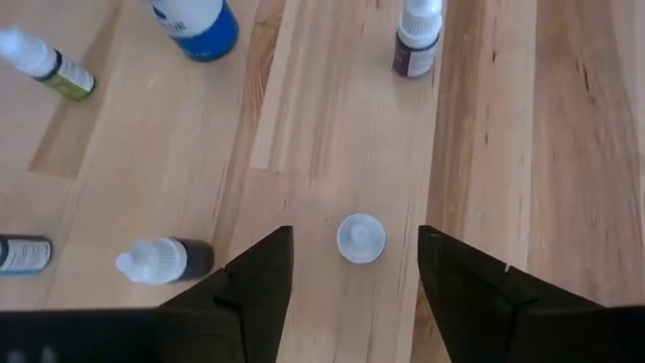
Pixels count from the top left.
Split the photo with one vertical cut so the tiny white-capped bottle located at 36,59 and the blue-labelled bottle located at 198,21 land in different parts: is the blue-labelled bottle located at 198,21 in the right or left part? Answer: right
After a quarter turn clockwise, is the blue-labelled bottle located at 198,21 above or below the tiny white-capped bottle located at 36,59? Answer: below
